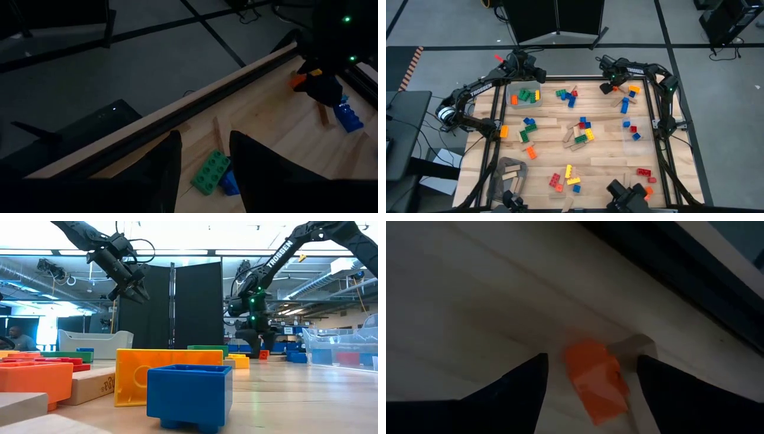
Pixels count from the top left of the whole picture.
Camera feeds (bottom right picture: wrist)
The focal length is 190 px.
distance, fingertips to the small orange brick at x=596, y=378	20 millimetres
